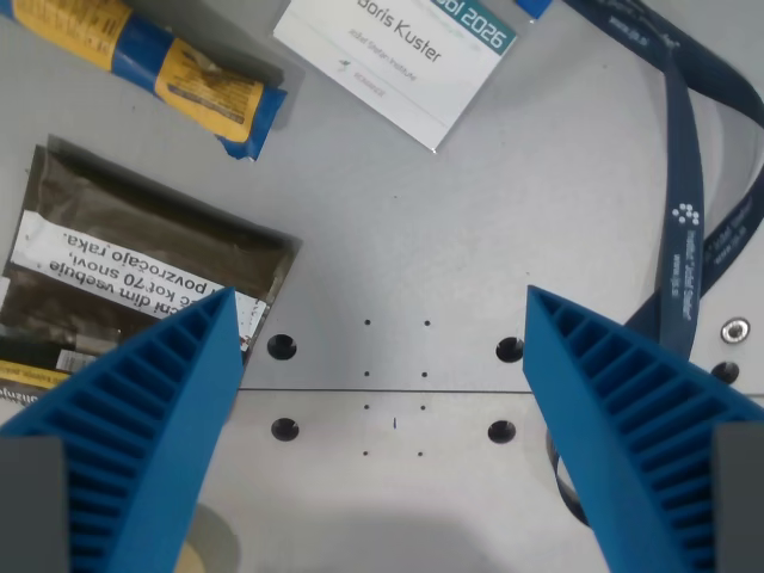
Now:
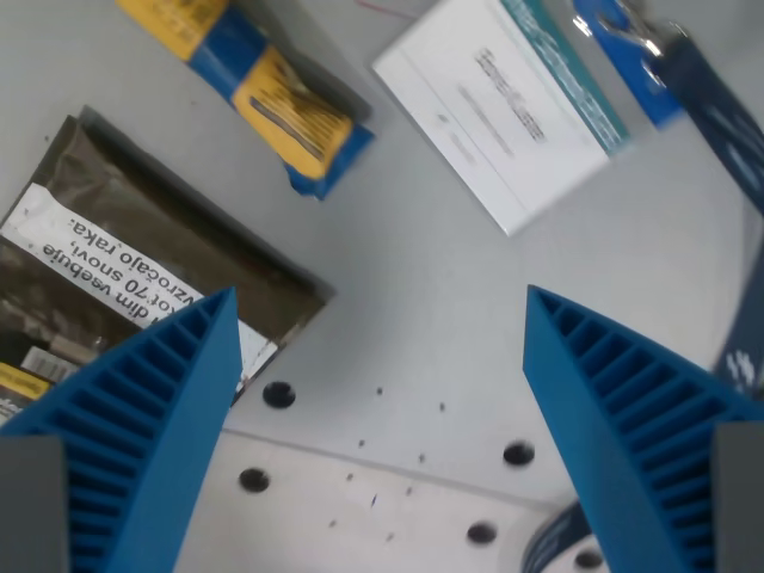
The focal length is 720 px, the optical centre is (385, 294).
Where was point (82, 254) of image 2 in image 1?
[81, 262]
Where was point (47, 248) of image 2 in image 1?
[52, 265]
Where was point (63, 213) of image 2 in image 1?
[56, 230]
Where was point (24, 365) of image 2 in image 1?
[58, 367]
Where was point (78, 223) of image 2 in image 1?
[70, 236]
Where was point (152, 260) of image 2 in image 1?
[138, 253]
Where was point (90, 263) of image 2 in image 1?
[89, 268]
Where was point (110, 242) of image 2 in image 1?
[100, 246]
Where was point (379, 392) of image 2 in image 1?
[367, 323]
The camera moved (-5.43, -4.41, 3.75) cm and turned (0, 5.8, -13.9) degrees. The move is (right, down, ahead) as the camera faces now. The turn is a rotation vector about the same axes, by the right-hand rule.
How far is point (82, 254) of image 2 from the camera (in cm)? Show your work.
Match in image 1: (81, 262)
Lens distortion: small
Corrected for the turn = (81, 262) rotated by (0, -5.8, 13.9) degrees = (9, 176)
Shift in y = 176 - 254 = -78 px
Pixels from centre = 176 - 294 = -118 px
Depth = (focal length × move down - pixels from centre × move ahead) / shift = (720 × (-4.41) - (-118) × 3.75) / (-78) = (-3175.2 - (-442.5)) / (-78) = -2732.7 / (-78) = 35.0 cm
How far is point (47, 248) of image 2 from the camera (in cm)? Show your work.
Match in image 1: (52, 265)
Lens distortion: small
Corrected for the turn = (52, 265) rotated by (0, -5.8, 13.9) degrees = (-22, 171)
Shift in y = 171 - 248 = -77 px
Pixels from centre = 171 - 294 = -123 px
Depth = (focal length × move down - pixels from centre × move ahead) / shift = (720 × (-4.41) - (-123) × 3.75) / (-77) = (-3175.2 - (-461.25)) / (-77) = -2713.95 / (-77) = 35.2 cm
